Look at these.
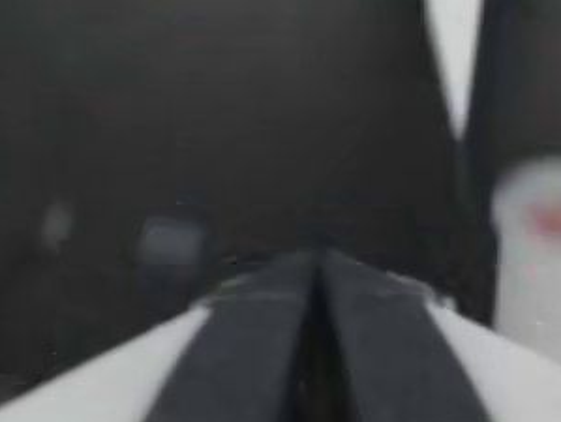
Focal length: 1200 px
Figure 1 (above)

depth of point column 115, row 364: 83 mm
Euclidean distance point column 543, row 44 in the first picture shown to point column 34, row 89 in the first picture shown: 217 mm
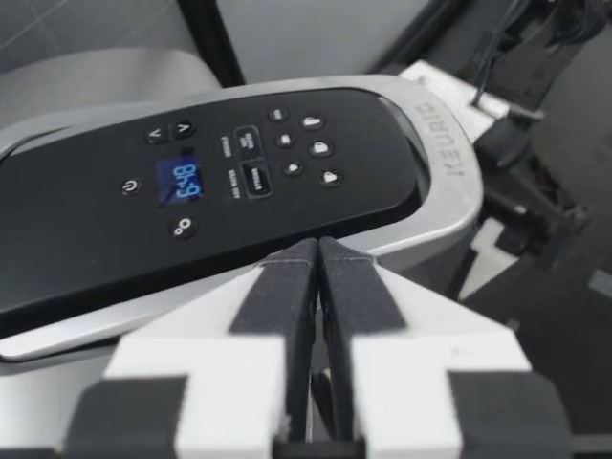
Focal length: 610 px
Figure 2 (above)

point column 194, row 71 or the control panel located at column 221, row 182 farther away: point column 194, row 71
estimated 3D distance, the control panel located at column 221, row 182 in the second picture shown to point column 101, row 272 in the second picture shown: 55 mm
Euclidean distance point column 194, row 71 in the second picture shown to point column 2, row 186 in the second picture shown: 108 mm
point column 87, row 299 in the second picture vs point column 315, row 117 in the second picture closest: point column 87, row 299 in the second picture
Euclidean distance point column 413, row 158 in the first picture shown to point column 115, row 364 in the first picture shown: 399 mm
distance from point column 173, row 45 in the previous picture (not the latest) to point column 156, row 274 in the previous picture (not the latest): 116 mm
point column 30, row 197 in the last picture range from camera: 241 mm
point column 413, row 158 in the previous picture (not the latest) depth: 476 mm
